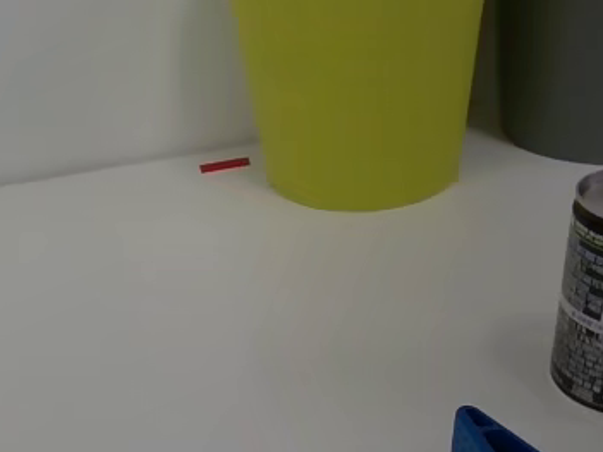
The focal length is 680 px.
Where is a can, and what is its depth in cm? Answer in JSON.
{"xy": [593, 291], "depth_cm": 28.3}
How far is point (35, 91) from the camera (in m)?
0.622
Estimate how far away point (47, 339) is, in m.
0.431
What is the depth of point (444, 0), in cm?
43.0
